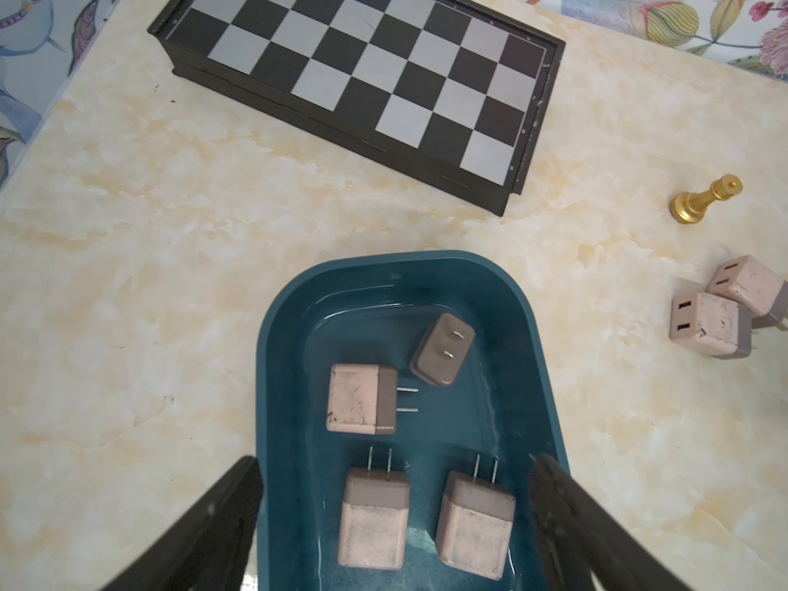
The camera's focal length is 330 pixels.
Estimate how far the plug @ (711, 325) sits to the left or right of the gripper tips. Right 0.24 m
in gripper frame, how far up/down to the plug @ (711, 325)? Down 0.05 m
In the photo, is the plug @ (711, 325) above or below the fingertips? Above
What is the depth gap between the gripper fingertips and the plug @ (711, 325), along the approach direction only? 0.15 m
